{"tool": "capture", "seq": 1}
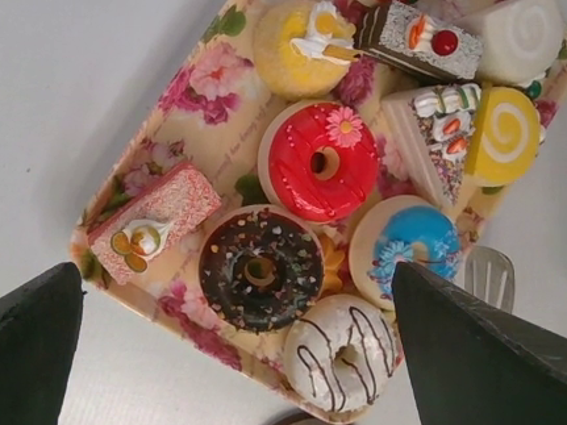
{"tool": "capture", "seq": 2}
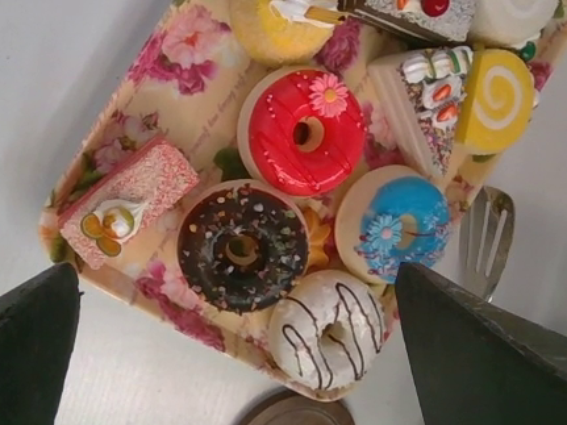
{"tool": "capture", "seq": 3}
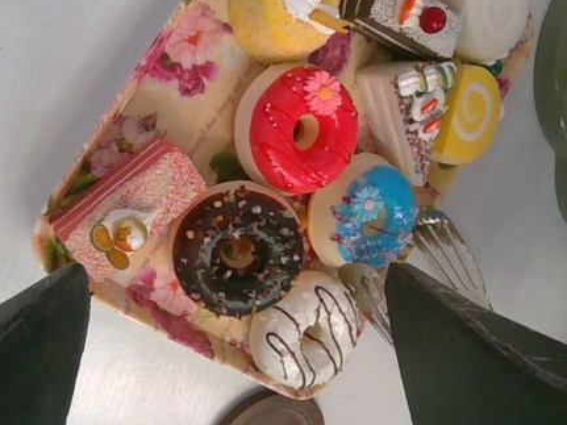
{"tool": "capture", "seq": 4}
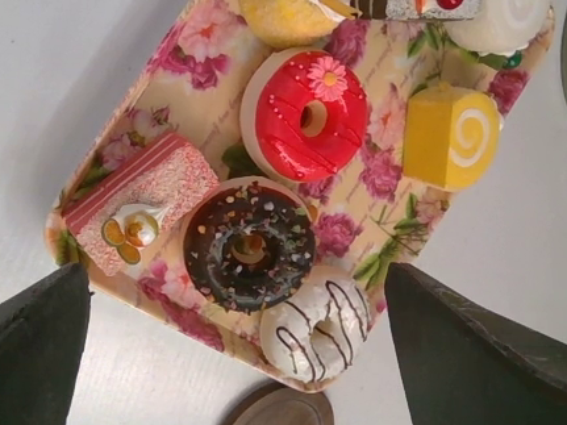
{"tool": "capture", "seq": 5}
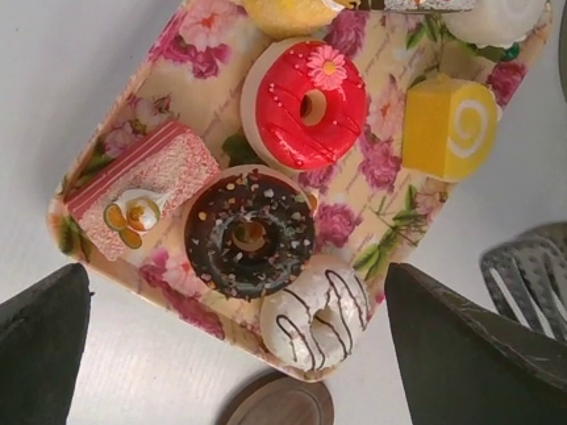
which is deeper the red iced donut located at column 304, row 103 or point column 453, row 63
Point column 453, row 63, by depth.
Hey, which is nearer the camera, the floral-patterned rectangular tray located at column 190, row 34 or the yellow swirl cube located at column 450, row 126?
The floral-patterned rectangular tray, by the look of it.
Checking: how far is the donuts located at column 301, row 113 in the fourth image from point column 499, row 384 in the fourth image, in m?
0.203m
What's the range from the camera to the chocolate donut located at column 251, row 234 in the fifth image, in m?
Close to 0.288m.
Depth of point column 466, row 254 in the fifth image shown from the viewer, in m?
Roughly 0.428m.
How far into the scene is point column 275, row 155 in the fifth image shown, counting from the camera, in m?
Roughly 0.284m from the viewpoint.
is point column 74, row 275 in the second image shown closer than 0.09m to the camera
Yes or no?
no
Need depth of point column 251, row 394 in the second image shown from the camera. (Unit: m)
Estimated at 0.342m.
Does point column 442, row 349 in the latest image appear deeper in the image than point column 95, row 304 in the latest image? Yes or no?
no
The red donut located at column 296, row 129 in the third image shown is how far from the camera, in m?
About 0.294m.
